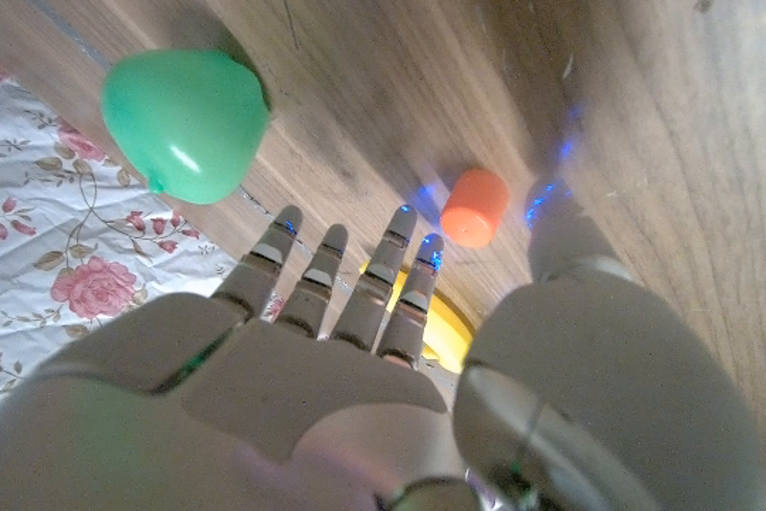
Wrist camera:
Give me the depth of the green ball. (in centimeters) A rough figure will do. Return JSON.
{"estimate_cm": 15}
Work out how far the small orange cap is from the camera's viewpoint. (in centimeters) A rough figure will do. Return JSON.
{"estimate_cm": 14}
